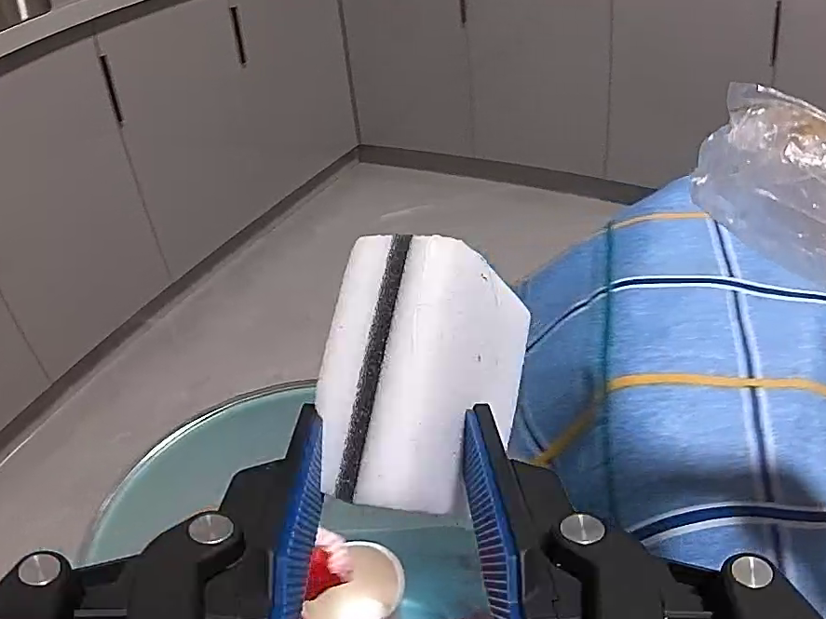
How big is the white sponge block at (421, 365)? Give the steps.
Real size ≈ 5.5 cm
Edge pixels: (395, 507), (446, 237)
Size in pixels = √((446 - 395)² + (507 - 237)²) = 275 px
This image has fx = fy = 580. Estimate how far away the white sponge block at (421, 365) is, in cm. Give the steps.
Depth = focal length × real size / size in pixels = 580 × 5.5 / 275 = 11.6 cm
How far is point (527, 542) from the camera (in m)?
0.078
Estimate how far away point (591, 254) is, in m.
0.378
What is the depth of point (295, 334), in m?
1.270
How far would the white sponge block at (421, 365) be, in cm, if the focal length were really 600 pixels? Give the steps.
Depth = focal length × real size / size in pixels = 600 × 5.5 / 275 = 12.0 cm
